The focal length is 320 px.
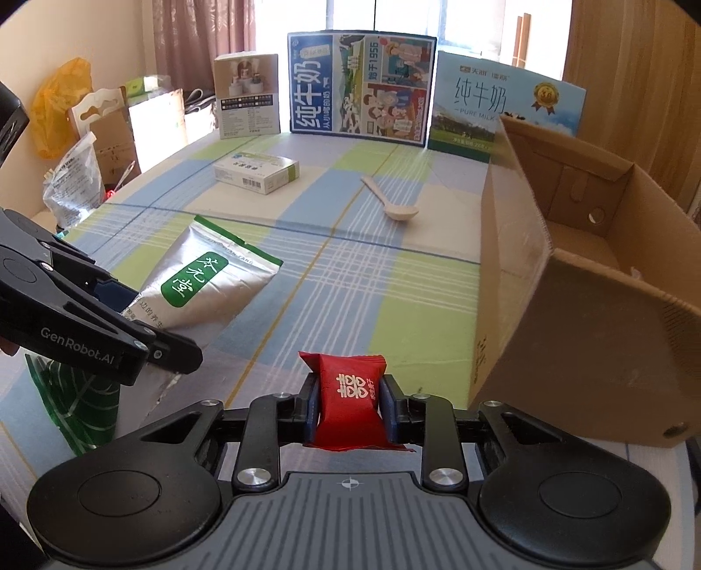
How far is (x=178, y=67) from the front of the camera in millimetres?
1330

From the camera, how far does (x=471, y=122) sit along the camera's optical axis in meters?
0.496

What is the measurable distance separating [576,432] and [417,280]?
0.191 m

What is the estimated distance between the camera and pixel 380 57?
462 mm

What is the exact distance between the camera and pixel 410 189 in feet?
1.417

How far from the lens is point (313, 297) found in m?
0.279

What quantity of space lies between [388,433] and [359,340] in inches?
5.82

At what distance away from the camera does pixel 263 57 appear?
0.489 m

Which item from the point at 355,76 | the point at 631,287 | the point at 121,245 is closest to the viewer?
the point at 631,287

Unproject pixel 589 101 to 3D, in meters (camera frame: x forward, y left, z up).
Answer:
(0.456, -0.514, 0.432)

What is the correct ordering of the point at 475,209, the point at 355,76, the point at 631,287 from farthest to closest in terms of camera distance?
the point at 355,76, the point at 475,209, the point at 631,287

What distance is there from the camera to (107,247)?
333 mm

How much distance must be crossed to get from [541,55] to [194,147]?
2.860ft

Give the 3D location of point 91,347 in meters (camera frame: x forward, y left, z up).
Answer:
(0.090, 0.092, -0.016)

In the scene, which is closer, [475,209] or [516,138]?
[516,138]

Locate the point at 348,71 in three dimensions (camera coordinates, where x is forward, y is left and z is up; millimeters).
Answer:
(494, 2, 426)

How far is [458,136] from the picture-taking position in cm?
52.4

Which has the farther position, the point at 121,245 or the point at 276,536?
the point at 121,245

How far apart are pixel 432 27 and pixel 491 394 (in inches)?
122.66

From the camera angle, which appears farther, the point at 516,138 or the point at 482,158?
the point at 482,158

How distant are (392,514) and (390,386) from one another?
0.235 ft

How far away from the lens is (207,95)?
125.7 centimetres

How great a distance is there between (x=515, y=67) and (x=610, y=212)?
0.287 metres
